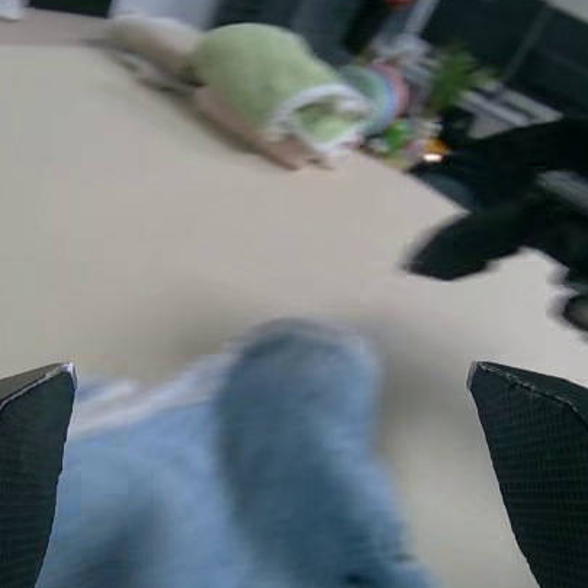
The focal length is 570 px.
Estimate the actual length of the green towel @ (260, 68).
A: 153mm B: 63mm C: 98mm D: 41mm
A
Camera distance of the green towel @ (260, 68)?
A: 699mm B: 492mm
B
